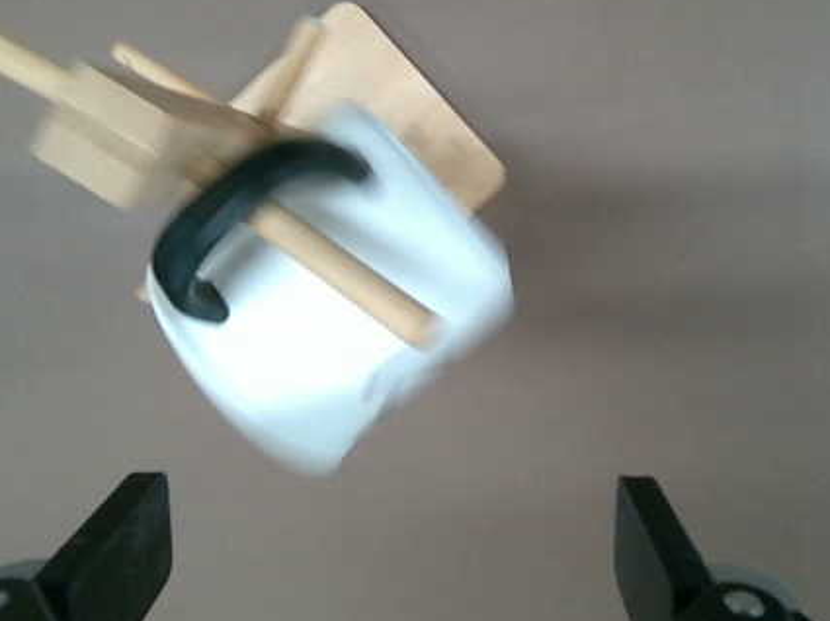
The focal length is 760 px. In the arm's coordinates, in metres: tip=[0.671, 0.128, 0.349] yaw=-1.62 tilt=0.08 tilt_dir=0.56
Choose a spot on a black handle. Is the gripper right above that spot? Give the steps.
Black handle: at (282, 163)
Going straight down, the gripper lands at: (451, 309)
Error right in the picture: about -0.032 m
Error up in the picture: about 0.080 m
Picture right, in the arm's axes = (cos(yaw), sin(yaw)) = (cos(-1.62), sin(-1.62)) = (-0.049, -0.999)
Picture up, in the arm's axes = (-sin(yaw), cos(yaw)) = (0.999, -0.049)
Move = error right * picture right + error up * picture up = -0.032 * (-0.049, -0.999) + 0.080 * (0.999, -0.049) = (0.081, 0.028) m
Goal = tip + move = (0.671, 0.128) + (0.081, 0.028) = (0.752, 0.156) m
Distance to move = sqrt(0.081^2 + 0.028^2) = 0.086 m
Lined up (within 0.02 m)? 0.086 >= 0.02, so no
